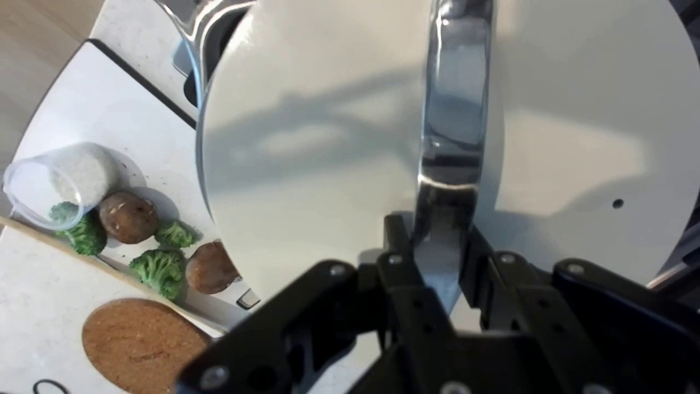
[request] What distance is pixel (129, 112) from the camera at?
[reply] 14.7 inches.
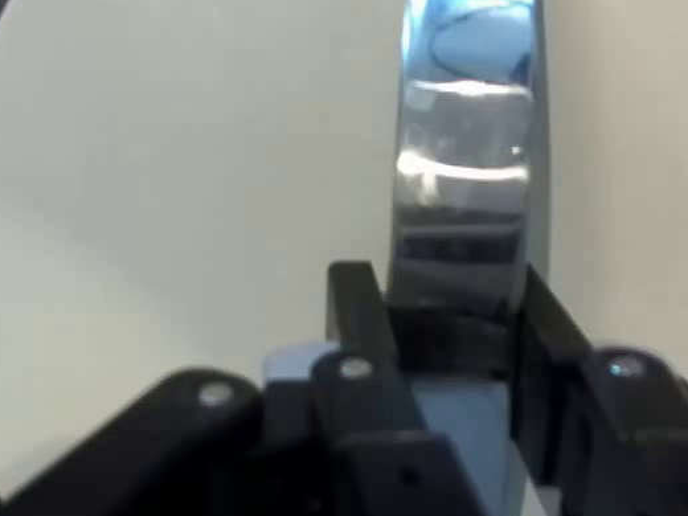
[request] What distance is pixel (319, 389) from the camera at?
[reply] 4.9 inches.
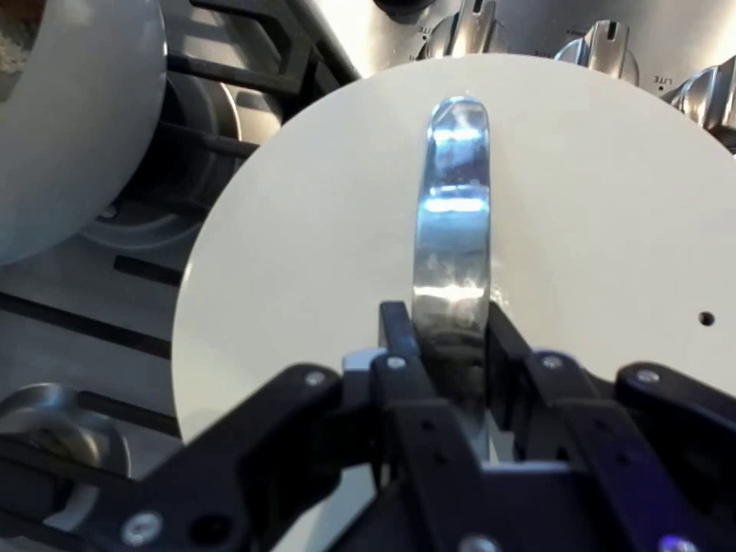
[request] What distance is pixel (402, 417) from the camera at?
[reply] 3.9 inches.
